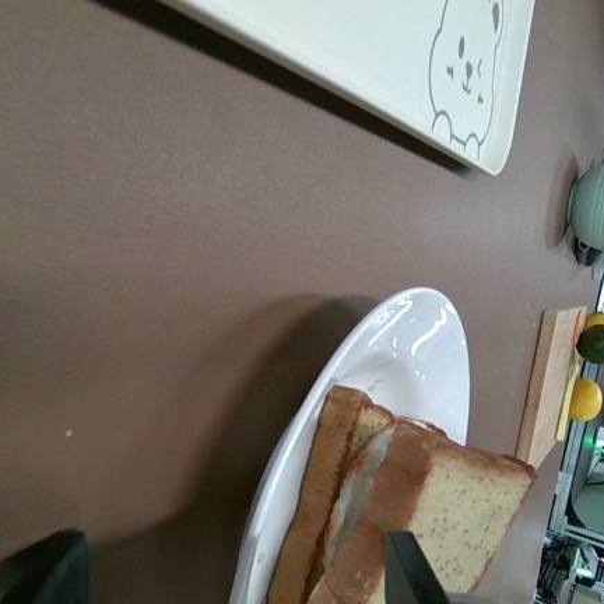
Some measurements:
**Question:** Compared with the jaws, is the plate near x=404, y=355 on the left or the right?
**Answer:** Right.

**Question:** How deep is the plate near x=404, y=355 relative to the fingertips, in the gripper's pointing direction? A rough figure will do.
**Answer:** 4 inches.

